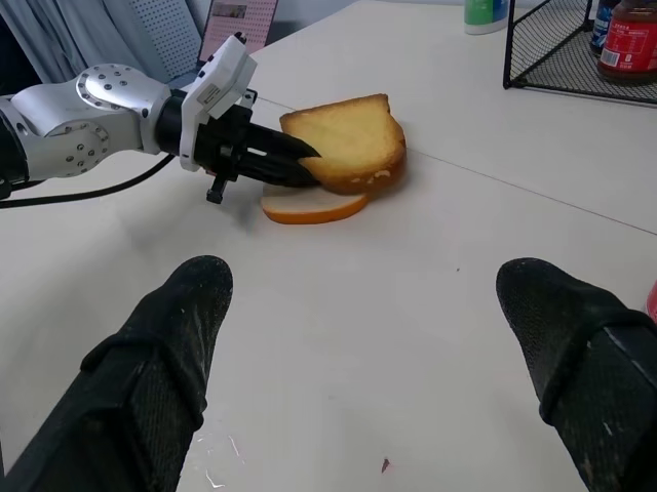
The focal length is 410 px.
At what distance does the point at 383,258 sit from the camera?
300 millimetres

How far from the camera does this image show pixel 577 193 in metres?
0.304

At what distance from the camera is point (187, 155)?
1.062 feet

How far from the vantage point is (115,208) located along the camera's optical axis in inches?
17.16

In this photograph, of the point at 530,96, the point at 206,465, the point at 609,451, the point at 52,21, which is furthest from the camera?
the point at 52,21

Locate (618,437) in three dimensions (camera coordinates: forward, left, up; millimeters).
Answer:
(62, -45, -29)

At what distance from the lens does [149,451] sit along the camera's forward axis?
0.202 feet

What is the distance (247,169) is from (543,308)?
0.300m

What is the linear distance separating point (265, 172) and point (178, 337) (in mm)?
295

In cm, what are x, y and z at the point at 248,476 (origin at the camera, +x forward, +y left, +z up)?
(20.9, 3.9, -11.7)

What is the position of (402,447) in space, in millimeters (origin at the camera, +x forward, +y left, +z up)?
(201, -39, -99)

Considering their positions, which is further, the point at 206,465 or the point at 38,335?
the point at 38,335

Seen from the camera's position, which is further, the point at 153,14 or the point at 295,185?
the point at 153,14

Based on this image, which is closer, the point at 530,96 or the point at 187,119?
the point at 187,119

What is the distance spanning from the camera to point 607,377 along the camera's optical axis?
6.4 centimetres

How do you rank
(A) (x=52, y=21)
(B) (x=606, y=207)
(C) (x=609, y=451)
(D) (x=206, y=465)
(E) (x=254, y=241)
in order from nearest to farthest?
(C) (x=609, y=451)
(D) (x=206, y=465)
(B) (x=606, y=207)
(E) (x=254, y=241)
(A) (x=52, y=21)

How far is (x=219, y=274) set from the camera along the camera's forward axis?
9.6cm

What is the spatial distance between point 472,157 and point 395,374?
8.84 inches

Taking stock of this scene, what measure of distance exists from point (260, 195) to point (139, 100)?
0.131 m

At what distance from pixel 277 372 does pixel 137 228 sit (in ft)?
0.783

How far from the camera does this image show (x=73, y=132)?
0.964ft

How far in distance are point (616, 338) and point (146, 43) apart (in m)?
1.473

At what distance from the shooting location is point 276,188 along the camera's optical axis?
377mm
